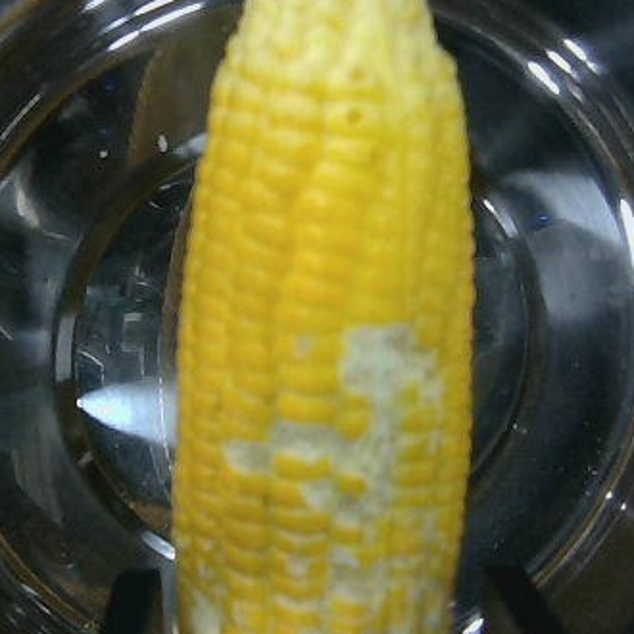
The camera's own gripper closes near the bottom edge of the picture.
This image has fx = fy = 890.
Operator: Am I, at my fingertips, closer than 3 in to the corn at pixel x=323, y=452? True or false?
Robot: true
